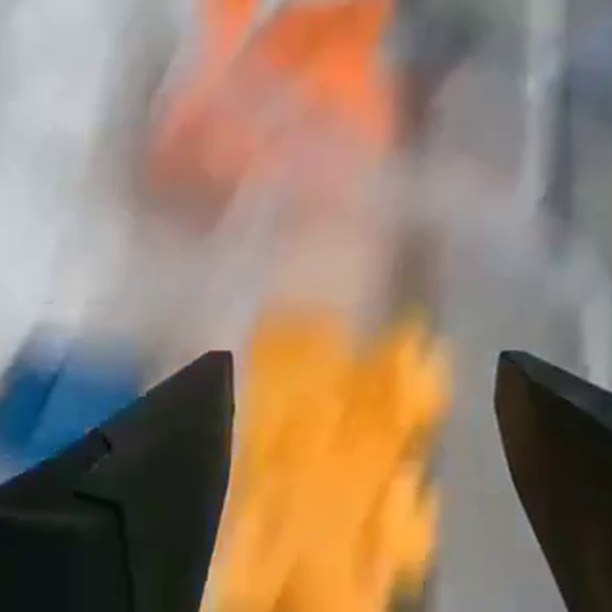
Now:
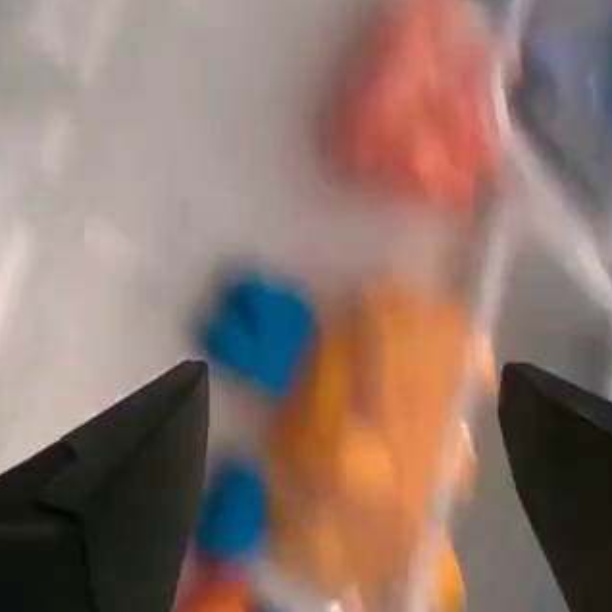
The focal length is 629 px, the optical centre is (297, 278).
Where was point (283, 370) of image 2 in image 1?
hidden
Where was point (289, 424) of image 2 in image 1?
hidden
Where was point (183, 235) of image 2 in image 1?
out of view
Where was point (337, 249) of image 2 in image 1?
[189, 291]
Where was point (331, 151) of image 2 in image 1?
[154, 178]
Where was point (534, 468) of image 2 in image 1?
on the gripper
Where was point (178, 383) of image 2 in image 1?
on the gripper
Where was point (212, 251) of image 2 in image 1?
out of view
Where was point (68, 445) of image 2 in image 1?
on the gripper
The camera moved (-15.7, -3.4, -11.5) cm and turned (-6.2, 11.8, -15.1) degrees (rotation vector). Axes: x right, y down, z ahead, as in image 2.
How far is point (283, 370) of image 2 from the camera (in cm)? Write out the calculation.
In image 1: hidden, so can't triangulate
Depth by eye ≈ 37.1 cm
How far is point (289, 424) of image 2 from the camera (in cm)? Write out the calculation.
In image 1: hidden, so can't triangulate
Depth by eye ≈ 39.1 cm
